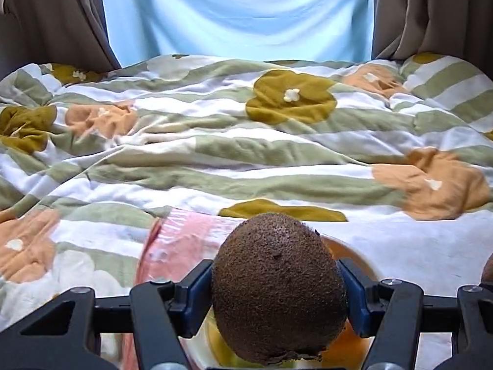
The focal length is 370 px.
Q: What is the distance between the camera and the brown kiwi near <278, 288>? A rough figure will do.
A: 5 in.
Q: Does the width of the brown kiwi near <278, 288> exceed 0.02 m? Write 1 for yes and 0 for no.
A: 1
